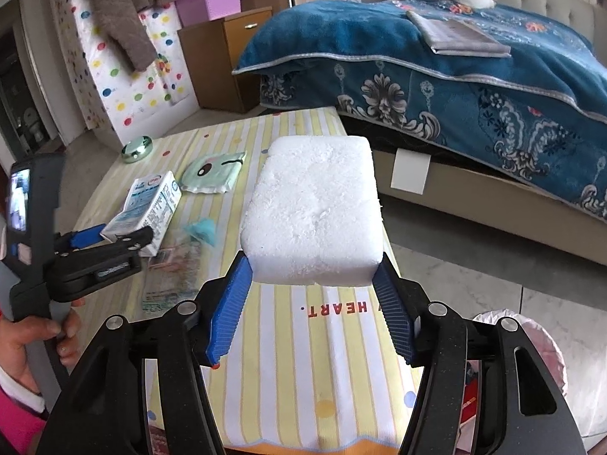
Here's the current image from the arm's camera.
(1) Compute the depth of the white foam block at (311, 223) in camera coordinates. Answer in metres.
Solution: 0.119 meters
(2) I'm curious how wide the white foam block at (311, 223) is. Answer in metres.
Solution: 0.066 meters
